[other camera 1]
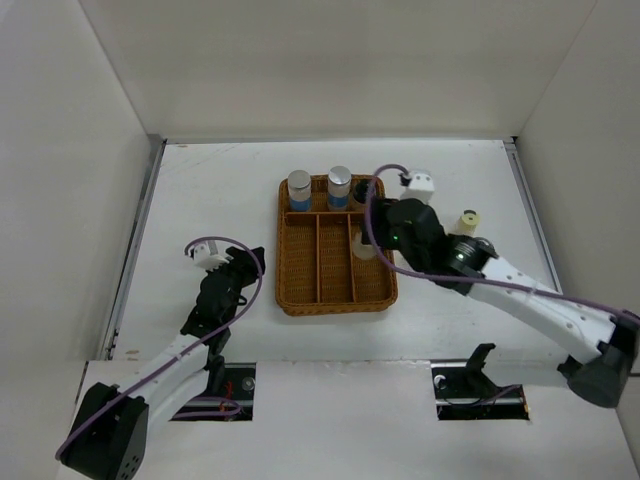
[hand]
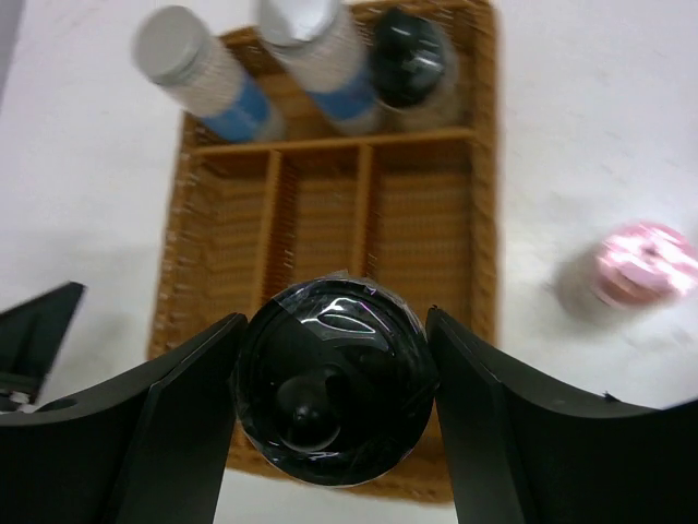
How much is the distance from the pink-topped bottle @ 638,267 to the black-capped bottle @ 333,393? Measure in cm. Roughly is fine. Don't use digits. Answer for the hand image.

Twenty-one centimetres.

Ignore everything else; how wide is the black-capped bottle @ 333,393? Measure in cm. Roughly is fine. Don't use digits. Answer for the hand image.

Six centimetres.

